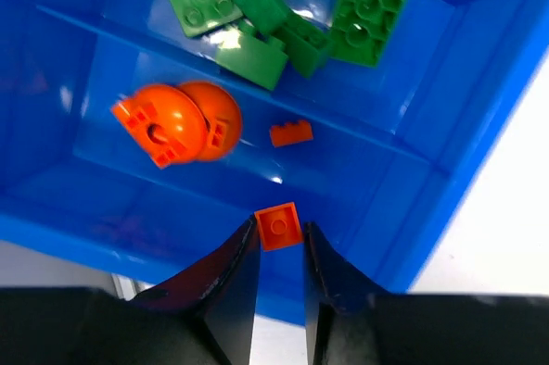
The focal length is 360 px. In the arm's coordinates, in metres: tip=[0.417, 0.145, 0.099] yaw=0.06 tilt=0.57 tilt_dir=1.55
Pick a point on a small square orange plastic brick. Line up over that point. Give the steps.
Small square orange plastic brick: at (276, 226)
Spot straight below the gripper: (281, 226)
Error right in the image ≈ -0.001 m
Error up in the image ≈ 0.001 m
Image right, in the arm's axes = (cos(yaw), sin(yaw)) = (cos(0.06), sin(0.06)) = (0.998, 0.060)
Image up, in the arm's axes = (-sin(yaw), cos(yaw)) = (-0.060, 0.998)
Move = error right · image right + error up · image up = -0.001 · (0.998, 0.060) + 0.001 · (-0.060, 0.998) = (-0.001, 0.001) m
Target = tip + move = (0.417, 0.145) + (-0.001, 0.001) = (0.416, 0.146) m
Distance to move = √((-0.001)² + 0.001²) = 0.001 m
Already lined up (within 0.02 m)? 0.001 < 0.02, so yes
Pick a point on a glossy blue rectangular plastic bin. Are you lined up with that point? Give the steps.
Glossy blue rectangular plastic bin: at (482, 81)
Spot straight below the gripper: (281, 226)
Error right in the image ≈ 0.087 m
Error up in the image ≈ 0.058 m
Image right, in the arm's axes = (cos(yaw), sin(yaw)) = (cos(0.06), sin(0.06)) = (0.998, 0.060)
Image up, in the arm's axes = (-sin(yaw), cos(yaw)) = (-0.060, 0.998)
Move = error right · image right + error up · image up = 0.087 · (0.998, 0.060) + 0.058 · (-0.060, 0.998) = (0.083, 0.063) m
Target = tip + move = (0.417, 0.145) + (0.083, 0.063) = (0.500, 0.208) m
Distance to move = √(0.083² + 0.063²) = 0.104 m
Lined up (within 0.02 m)? 0.104 ≥ 0.02, so no
